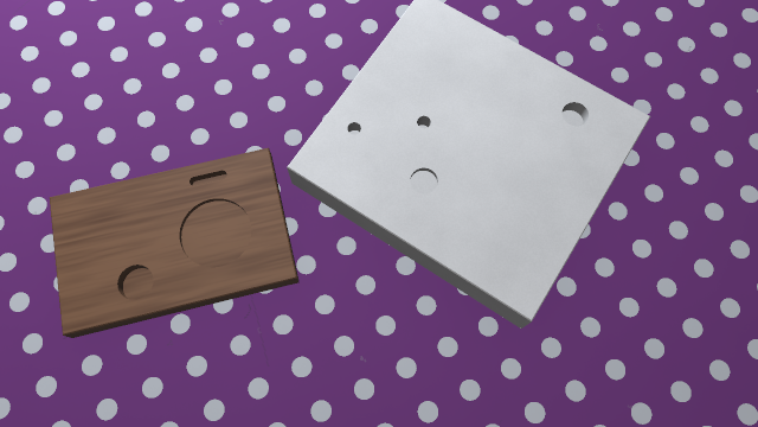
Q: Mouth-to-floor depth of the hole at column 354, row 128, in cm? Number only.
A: 0.8
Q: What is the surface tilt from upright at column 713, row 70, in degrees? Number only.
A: 90
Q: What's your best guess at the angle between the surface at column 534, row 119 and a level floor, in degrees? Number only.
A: 0
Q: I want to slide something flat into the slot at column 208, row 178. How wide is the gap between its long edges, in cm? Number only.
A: 0.5
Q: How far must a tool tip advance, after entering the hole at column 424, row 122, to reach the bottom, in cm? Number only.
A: 1.0
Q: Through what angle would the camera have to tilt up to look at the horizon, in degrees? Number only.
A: 72
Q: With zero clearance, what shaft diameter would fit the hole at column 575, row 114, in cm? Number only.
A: 1.3
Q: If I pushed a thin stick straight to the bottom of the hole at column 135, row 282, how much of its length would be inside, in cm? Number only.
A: 0.7
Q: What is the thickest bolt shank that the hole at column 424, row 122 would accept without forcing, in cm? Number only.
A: 0.6
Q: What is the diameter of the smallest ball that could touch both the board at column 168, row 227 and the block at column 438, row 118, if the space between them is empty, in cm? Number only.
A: 0.7
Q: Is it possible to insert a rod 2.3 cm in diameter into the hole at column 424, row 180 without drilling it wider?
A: No.
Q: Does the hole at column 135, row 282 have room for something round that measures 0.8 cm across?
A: Yes.
